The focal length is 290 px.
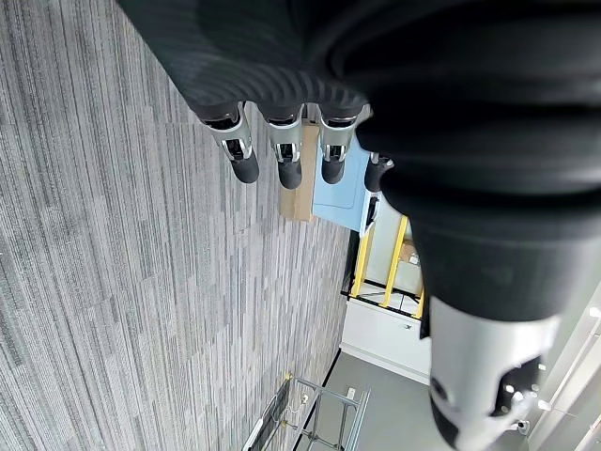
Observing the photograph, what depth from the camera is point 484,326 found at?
7.5 centimetres

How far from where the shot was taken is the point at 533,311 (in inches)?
2.65

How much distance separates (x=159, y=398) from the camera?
37.20 inches

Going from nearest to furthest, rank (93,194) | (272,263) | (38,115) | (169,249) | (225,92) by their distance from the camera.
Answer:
(225,92), (38,115), (93,194), (169,249), (272,263)

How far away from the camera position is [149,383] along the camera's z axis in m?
0.89

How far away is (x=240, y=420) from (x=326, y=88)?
179.0 cm

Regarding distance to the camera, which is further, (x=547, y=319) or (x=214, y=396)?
(x=214, y=396)

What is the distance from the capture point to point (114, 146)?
611 mm

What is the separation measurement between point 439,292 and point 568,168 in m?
0.04

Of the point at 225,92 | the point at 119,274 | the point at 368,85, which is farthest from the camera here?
the point at 119,274

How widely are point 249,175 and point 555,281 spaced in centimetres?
15.1

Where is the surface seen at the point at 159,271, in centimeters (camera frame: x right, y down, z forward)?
(-40.9, 7.8, 81.5)

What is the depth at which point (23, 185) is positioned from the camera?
493 millimetres

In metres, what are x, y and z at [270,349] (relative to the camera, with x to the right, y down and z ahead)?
(-0.207, 0.617, 1.704)

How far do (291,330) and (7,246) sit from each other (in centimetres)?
164.5

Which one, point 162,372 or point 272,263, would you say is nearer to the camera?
point 162,372

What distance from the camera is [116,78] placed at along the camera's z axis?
1.895 feet

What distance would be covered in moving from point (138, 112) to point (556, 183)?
0.76 m

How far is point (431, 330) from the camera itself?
9.1cm

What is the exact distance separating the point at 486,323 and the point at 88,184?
2.349 ft

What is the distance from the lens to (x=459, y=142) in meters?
0.06

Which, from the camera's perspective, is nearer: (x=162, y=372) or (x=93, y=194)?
(x=93, y=194)

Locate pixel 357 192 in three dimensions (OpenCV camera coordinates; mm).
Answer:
(221, -221, 1274)
